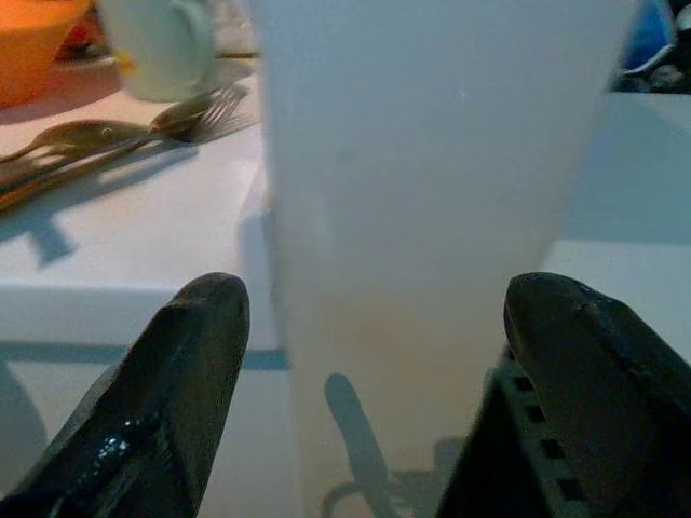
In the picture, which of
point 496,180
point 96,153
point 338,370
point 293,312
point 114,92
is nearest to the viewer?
point 496,180

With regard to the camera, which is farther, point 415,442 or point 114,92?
point 114,92

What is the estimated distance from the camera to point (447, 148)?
0.379 feet

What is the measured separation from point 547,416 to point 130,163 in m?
0.246

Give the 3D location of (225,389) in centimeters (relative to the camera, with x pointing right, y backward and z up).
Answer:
(-2.3, -8.5, -2.6)

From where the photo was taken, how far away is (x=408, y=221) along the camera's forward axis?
0.131 m

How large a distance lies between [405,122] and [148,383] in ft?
0.278

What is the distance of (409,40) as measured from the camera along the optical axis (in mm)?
101

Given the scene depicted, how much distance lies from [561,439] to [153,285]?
0.147 meters

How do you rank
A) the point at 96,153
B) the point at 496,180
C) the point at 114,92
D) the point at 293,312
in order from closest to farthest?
the point at 496,180, the point at 293,312, the point at 96,153, the point at 114,92

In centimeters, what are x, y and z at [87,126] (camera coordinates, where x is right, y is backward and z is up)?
(-15.5, -26.2, 7.7)

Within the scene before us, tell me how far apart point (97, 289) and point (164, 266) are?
0.026 m

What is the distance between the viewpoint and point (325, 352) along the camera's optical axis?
0.179 metres

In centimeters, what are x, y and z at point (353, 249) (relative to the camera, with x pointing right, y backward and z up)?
(0.3, -14.1, 0.1)

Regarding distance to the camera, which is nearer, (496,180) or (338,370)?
(496,180)

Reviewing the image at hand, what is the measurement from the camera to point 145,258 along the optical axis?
18.3 cm

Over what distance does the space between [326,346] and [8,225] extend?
0.160 meters

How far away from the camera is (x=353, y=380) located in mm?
191

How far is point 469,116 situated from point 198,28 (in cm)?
27.0

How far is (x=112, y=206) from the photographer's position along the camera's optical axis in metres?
0.214

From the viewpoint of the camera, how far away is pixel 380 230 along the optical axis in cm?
13.4

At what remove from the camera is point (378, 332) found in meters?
0.168

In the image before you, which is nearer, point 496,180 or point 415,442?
point 496,180
